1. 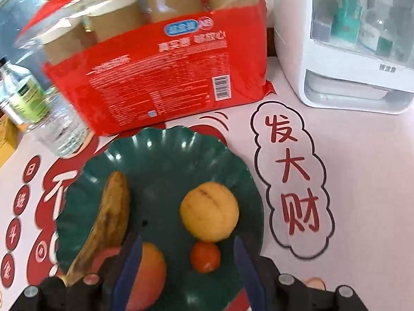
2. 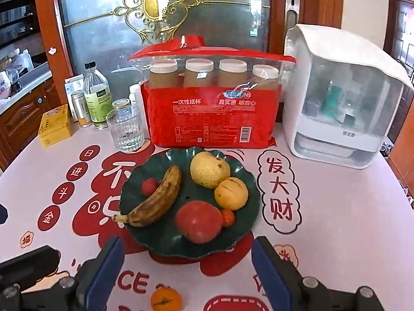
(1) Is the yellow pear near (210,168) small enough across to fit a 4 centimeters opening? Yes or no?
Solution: No
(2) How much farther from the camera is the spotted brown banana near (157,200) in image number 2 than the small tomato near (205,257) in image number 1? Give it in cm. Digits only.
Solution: 15.1
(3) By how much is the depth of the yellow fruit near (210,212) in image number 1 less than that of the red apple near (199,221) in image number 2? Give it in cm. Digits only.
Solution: 10.8
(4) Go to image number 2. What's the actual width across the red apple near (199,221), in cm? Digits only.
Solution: 6.4
